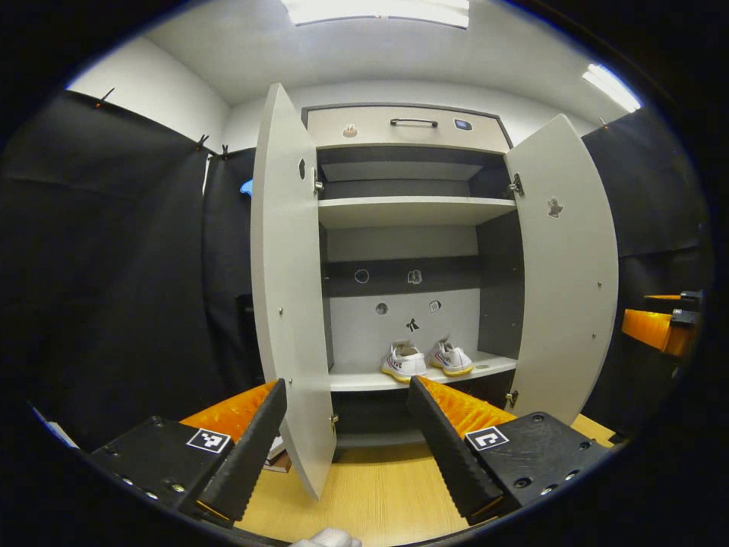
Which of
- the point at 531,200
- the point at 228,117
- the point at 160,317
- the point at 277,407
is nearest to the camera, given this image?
the point at 277,407

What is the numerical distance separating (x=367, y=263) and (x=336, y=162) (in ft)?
1.11

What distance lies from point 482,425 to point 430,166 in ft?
2.21

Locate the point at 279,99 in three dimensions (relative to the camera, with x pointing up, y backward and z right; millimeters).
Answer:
(256, -222, -105)

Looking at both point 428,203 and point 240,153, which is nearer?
point 428,203

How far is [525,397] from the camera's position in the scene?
0.40 metres

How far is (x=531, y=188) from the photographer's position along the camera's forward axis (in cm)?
42.2

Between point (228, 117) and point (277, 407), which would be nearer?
point (277, 407)

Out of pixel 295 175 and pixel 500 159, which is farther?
pixel 500 159

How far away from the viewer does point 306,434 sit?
0.26 meters

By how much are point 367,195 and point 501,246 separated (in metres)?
0.42

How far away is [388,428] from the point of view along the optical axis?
515mm

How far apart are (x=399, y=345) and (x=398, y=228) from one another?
38.6 cm

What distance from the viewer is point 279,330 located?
0.23 metres

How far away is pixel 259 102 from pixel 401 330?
1904mm

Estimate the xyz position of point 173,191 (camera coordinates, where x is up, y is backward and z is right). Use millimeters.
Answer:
(378, -697, -761)

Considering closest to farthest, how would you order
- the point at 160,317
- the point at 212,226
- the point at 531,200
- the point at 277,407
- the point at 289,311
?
the point at 277,407
the point at 289,311
the point at 531,200
the point at 160,317
the point at 212,226

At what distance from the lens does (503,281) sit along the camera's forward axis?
586 millimetres

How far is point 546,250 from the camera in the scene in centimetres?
40.1

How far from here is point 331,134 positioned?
45.8 cm

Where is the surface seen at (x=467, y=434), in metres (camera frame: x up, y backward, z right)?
(-0.073, -0.071, 0.043)

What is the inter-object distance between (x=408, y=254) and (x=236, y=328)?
747 millimetres

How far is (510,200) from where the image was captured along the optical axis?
0.51 m
